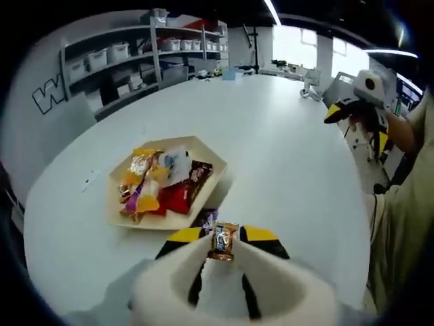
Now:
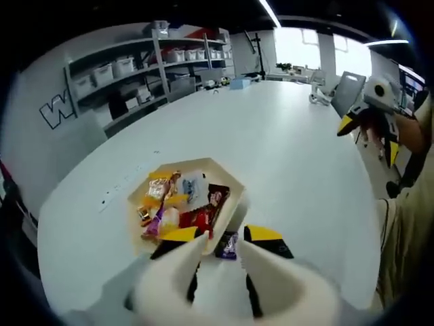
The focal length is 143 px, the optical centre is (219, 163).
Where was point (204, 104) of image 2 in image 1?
[194, 91]
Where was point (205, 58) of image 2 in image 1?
[201, 49]
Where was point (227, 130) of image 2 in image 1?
[215, 115]
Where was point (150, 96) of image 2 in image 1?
[142, 83]
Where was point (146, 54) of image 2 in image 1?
[142, 42]
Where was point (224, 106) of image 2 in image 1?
[214, 94]
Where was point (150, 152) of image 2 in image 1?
[136, 133]
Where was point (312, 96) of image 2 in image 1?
[304, 90]
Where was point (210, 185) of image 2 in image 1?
[193, 162]
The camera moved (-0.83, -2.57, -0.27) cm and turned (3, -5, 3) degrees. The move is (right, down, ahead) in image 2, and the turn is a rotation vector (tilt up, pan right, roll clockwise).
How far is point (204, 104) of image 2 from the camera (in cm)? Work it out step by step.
Same point in image 1: (194, 91)
Lens distortion: too large to triangulate
Depth ≈ 81.3 cm
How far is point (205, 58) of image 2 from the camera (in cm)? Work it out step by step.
Same point in image 1: (201, 49)
Lens distortion: too large to triangulate
Depth ≈ 269.2 cm
